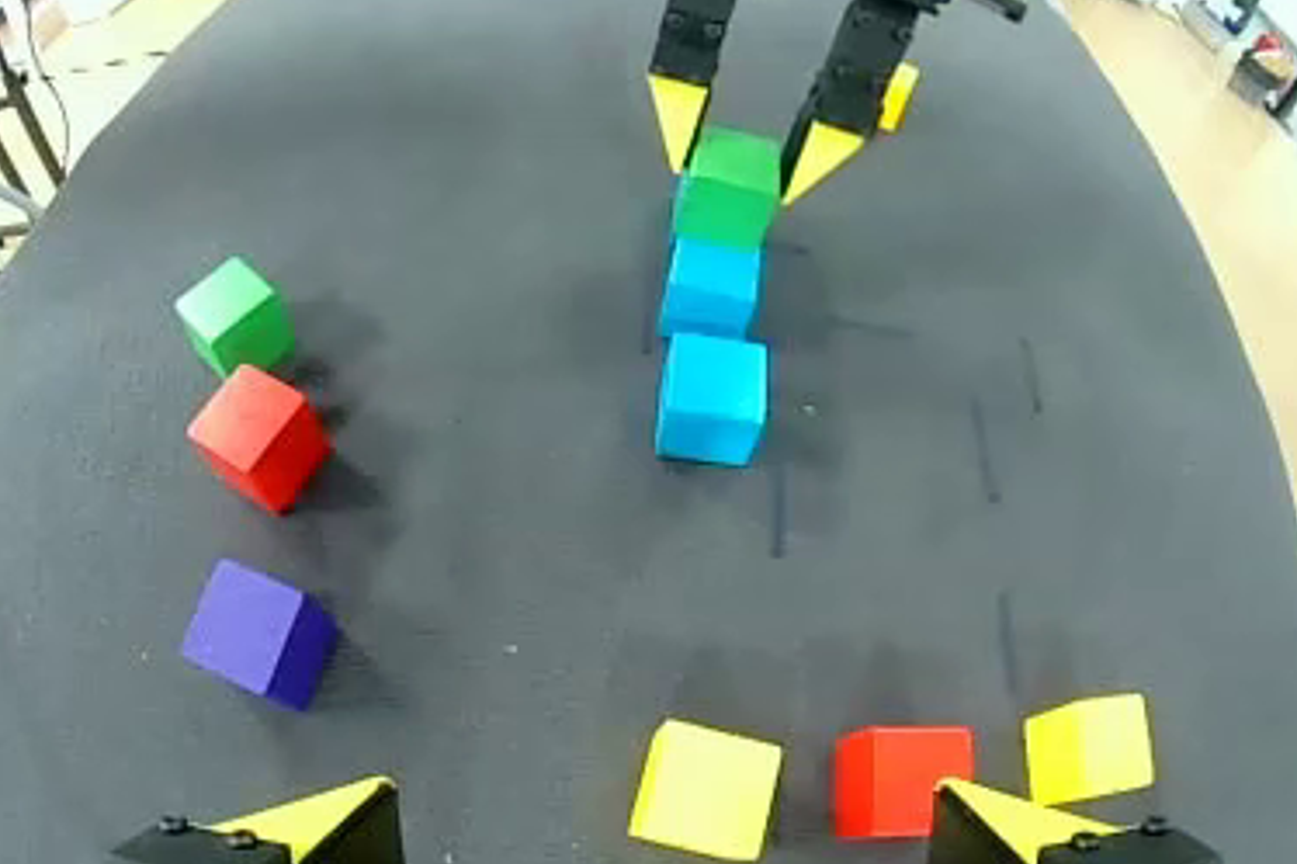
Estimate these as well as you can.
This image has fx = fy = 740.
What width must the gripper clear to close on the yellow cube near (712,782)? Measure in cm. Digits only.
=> 3.3
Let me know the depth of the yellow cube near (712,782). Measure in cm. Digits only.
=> 17.3
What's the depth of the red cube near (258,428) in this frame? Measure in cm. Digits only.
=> 18.8
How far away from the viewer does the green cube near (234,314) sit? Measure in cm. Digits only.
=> 20.2
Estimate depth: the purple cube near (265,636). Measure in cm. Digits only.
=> 16.6
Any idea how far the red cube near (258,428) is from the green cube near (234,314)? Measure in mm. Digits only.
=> 50
